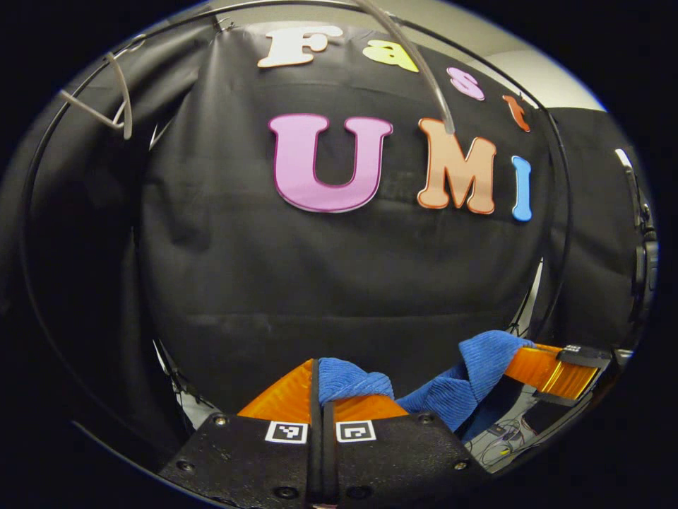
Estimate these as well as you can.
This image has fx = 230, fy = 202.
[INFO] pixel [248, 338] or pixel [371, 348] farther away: Pixel [371, 348].
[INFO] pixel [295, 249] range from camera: 20.4 inches.
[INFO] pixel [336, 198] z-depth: 20.5 inches.
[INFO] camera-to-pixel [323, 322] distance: 21.3 inches.
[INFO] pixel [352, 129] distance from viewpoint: 19.2 inches.
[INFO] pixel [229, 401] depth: 19.8 inches.
